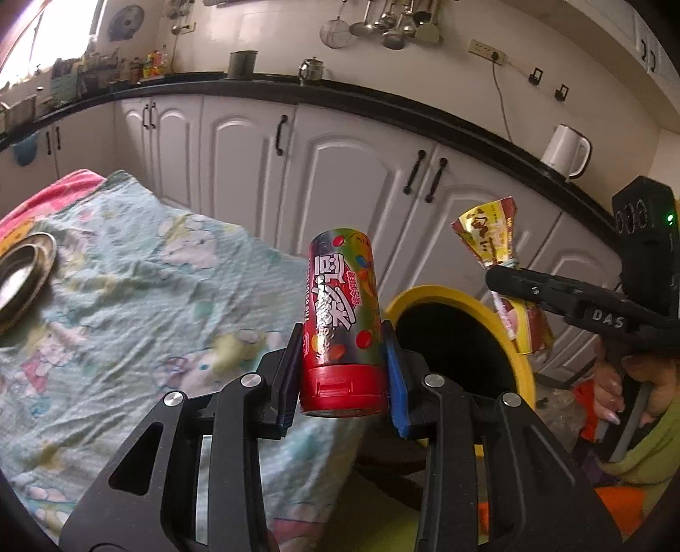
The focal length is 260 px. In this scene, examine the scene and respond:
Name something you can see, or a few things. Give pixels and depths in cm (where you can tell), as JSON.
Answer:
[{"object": "cloth-covered worktop", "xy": [127, 276], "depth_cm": 21.4}, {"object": "metal plate", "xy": [21, 276]}, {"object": "red candy tube", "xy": [342, 323], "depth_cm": 9.8}]

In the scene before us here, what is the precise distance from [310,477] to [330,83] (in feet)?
4.382

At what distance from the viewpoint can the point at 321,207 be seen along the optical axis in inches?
30.88

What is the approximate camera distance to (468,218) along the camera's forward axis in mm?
175

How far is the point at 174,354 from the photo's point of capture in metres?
0.183

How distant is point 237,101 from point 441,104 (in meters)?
0.830

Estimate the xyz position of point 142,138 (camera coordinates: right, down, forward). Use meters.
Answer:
(-0.968, -0.650, 0.888)

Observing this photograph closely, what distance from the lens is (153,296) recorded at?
21.7 centimetres

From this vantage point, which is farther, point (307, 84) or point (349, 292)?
point (307, 84)

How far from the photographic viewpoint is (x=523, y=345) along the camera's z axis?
0.140 metres

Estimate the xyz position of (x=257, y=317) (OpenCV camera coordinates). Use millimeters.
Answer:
(-77, 45, 237)

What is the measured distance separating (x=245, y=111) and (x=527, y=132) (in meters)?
1.123

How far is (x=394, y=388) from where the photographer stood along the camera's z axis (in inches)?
3.19

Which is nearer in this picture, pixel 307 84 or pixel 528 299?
pixel 528 299

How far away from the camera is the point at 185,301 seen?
225 mm

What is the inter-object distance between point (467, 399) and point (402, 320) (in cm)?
29.9

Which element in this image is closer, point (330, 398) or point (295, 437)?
point (330, 398)

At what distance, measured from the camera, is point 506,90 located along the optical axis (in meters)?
0.744
